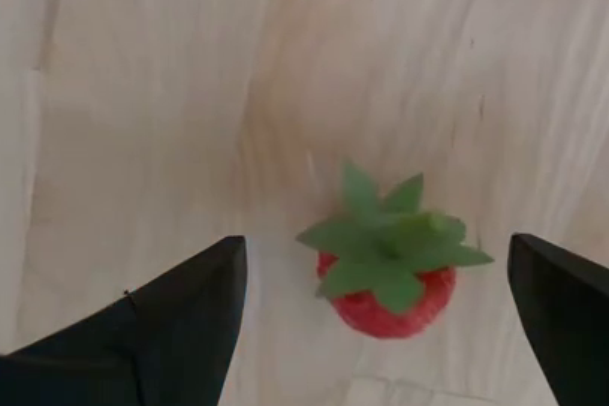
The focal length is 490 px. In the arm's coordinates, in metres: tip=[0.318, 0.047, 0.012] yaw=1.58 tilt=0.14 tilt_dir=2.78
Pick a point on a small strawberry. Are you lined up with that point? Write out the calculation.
Small strawberry: pixel (389, 246)
Going straight down, the gripper lands at: (367, 232)
Offset right in the picture ≈ 0.006 m
Offset up in the picture ≈ -0.004 m
Picture right, in the arm's axes = (cos(yaw), sin(yaw)) = (cos(1.58), sin(1.58)) = (-0.009, 1.000)
Picture up, in the arm's axes = (-sin(yaw), cos(yaw)) = (-1.000, -0.009)
Move = offset right × picture right + offset up × picture up = 0.006 × (-0.009, 1.000) + (-0.004) × (-1.000, -0.009) = (0.004, 0.006) m
Target = tip + move = (0.318, 0.047) + (0.004, 0.006) = (0.322, 0.053) m
Distance to move = √(0.004² + 0.006²) = 0.007 m
Lined up (within 0.02 m)? 0.007 < 0.02, so yes
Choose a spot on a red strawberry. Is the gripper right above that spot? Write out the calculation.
Red strawberry: pixel (365, 316)
Going straight down, the gripper lands at: (367, 232)
Offset right in the picture ≈ -0.001 m
Offset up in the picture ≈ -0.018 m
Picture right, in the arm's axes = (cos(yaw), sin(yaw)) = (cos(1.58), sin(1.58)) = (-0.009, 1.000)
Picture up, in the arm's axes = (-sin(yaw), cos(yaw)) = (-1.000, -0.009)
Move = offset right × picture right + offset up × picture up = -0.001 × (-0.009, 1.000) + (-0.018) × (-1.000, -0.009) = (0.018, -0.001) m
Target = tip + move = (0.318, 0.047) + (0.018, -0.001) = (0.336, 0.046) m
Distance to move = √(0.018² + (-0.001)²) = 0.018 m
Lined up (within 0.02 m)? 0.018 < 0.02, so yes
